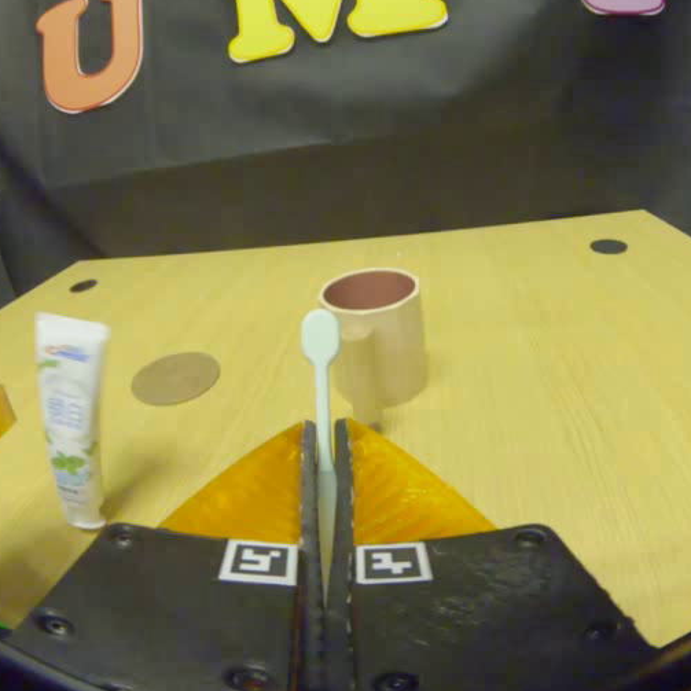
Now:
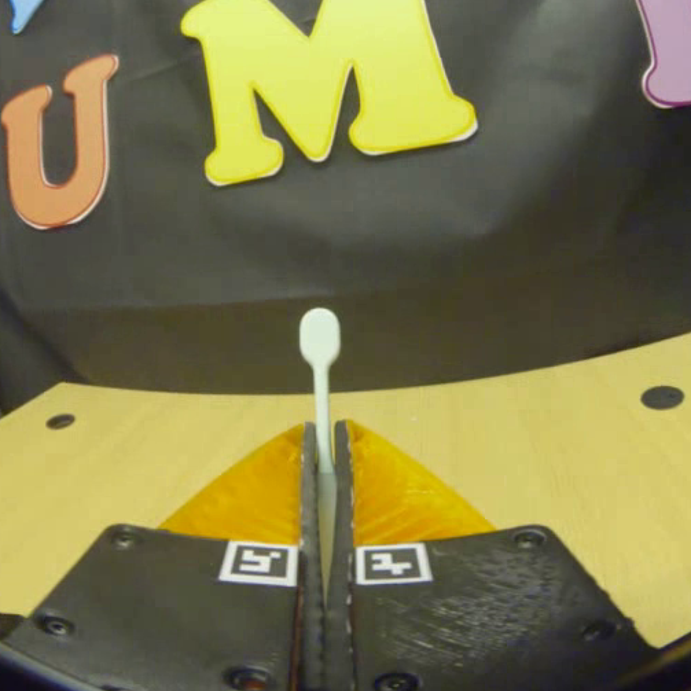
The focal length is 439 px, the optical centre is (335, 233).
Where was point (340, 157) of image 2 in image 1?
[339, 38]
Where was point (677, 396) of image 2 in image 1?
[632, 250]
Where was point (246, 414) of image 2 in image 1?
[249, 266]
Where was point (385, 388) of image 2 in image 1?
[372, 236]
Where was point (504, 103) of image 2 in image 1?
[470, 3]
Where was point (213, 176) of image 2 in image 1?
[235, 55]
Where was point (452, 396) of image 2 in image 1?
[429, 238]
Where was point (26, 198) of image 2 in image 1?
[60, 88]
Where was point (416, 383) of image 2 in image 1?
[399, 230]
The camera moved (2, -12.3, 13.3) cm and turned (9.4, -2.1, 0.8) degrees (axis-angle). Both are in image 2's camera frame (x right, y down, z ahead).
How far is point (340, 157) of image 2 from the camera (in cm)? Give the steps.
Match in image 1: (339, 38)
Lens distortion: too large to triangulate
Depth ~ 50.3 cm
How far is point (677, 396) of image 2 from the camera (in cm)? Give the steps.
Match in image 1: (632, 250)
Lens distortion: too large to triangulate
Depth ~ 36.0 cm
